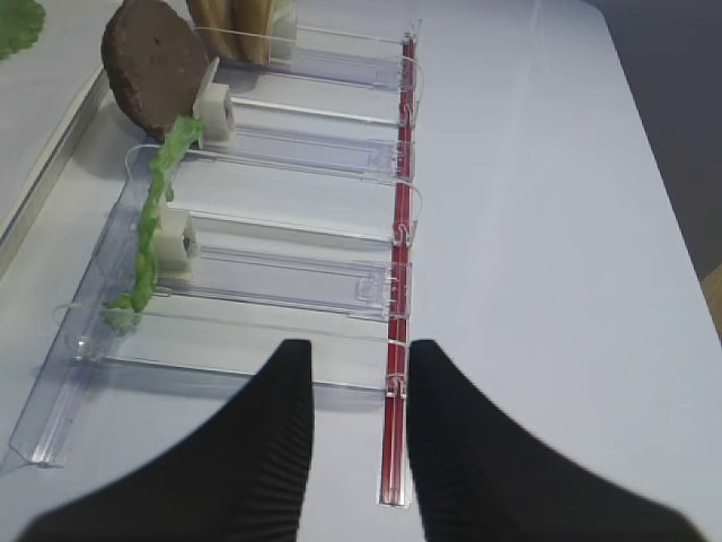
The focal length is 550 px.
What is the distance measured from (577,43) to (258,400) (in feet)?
1.79

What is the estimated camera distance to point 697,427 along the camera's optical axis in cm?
31.1

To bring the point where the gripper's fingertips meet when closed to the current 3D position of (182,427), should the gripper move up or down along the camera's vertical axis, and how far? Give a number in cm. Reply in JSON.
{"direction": "down", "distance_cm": 6.2}

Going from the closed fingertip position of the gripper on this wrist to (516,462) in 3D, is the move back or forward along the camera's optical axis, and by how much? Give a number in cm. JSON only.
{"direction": "back", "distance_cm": 5.1}

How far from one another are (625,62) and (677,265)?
0.31m

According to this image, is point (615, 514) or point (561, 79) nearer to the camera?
point (615, 514)

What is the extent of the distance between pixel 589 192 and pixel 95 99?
0.37 m

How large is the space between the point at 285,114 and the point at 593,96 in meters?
0.27

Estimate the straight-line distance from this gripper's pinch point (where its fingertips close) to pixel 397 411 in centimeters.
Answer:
18.4

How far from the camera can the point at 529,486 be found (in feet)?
0.21

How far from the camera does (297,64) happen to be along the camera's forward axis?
18.32 inches

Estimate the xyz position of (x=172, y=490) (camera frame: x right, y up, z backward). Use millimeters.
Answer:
(-22, -27, -63)

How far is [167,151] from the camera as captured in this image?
0.25m

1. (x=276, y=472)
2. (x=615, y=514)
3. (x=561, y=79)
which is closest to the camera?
(x=615, y=514)

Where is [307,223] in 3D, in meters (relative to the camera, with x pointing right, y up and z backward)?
(-0.038, 0.021, -0.366)

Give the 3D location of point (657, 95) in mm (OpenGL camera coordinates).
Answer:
(322, 174, -610)

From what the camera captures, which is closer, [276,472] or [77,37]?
[276,472]

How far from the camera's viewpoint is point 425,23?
1.725ft

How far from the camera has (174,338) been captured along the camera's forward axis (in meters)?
0.31

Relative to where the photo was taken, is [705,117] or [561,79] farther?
[705,117]

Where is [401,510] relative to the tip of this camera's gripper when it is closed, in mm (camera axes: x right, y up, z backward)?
(18, -98, -144)

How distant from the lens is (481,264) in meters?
0.36

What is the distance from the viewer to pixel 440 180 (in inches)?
15.91

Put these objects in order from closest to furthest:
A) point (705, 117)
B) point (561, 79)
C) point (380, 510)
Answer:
point (380, 510) → point (561, 79) → point (705, 117)

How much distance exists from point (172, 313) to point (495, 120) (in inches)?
11.56

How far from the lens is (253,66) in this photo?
458 millimetres

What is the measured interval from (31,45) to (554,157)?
42.1 cm
